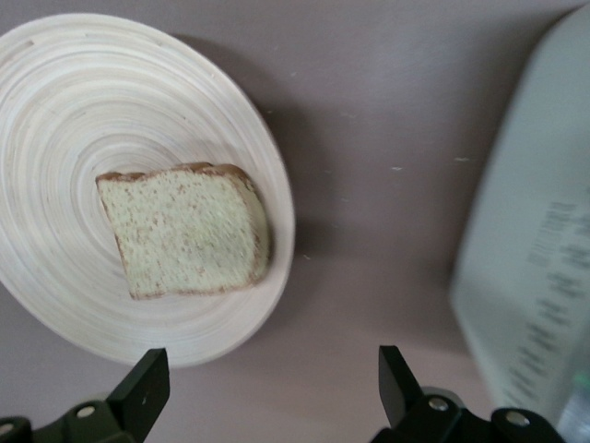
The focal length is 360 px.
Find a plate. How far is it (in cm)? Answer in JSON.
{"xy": [65, 111], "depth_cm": 29.2}
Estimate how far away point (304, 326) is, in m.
0.347
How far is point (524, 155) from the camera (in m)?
0.212
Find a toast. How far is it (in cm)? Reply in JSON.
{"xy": [184, 232], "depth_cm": 29.7}
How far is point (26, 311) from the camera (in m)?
0.404
